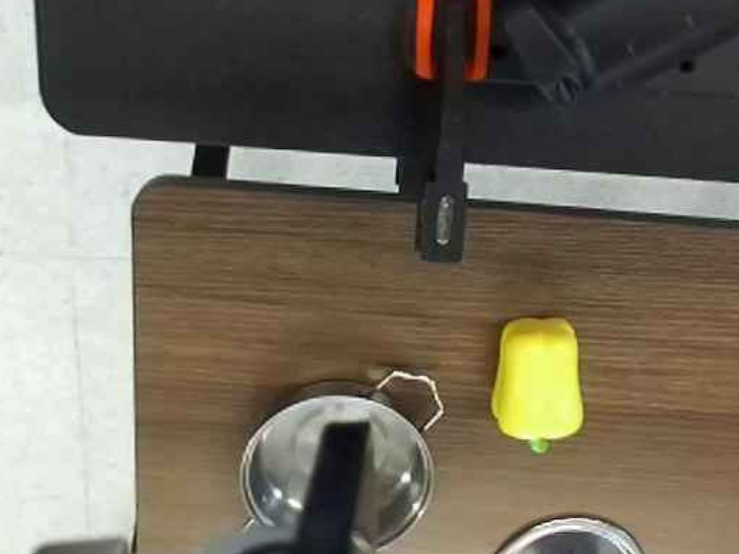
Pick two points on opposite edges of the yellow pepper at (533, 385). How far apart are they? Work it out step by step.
Real size ≈ 4.6 cm
Edge pixels: (492, 385), (580, 385)
Size in the image = 580 − 492 = 88 px
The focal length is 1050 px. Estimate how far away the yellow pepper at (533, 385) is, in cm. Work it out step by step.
Distance = focal length × real size ÷ size in the image = 1050 × 4.6 ÷ 88 = 54.9 cm
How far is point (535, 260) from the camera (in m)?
0.563
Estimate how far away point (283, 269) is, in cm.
54.8
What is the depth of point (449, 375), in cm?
58.6
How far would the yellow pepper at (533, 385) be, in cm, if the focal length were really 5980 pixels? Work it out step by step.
Distance = focal length × real size ÷ size in the image = 5980 × 4.6 ÷ 88 = 312.6 cm
